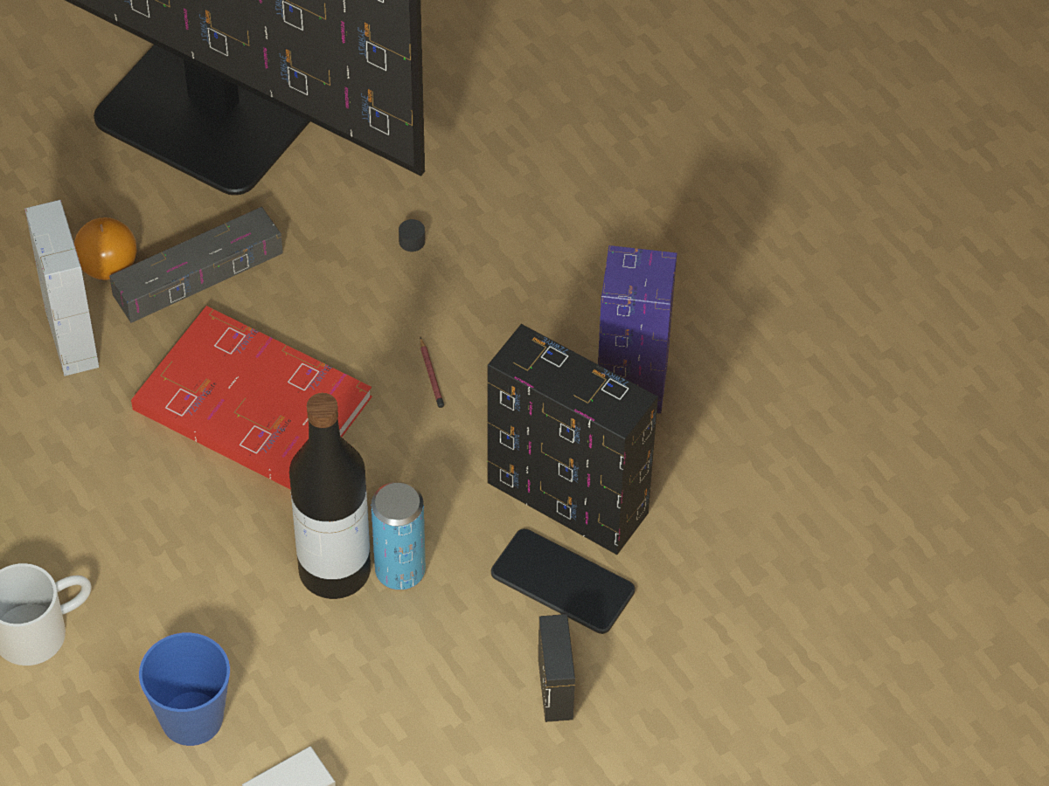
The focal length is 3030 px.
Q: How much distance lies between the mug located at <34, 612> and pixel <575, 54>, point to point? Round it. Spell it out.
A: Ninety-six centimetres
Q: How much distance lies between the book located at <244, 394> and the phone located at <563, 581>, point to point? Round it. Spell it out.
A: Forty-one centimetres
Q: How much distance lies between the box located at <62, 287> and pixel <763, 628>, point to point? Round it. Spell it out.
A: Eighty-two centimetres
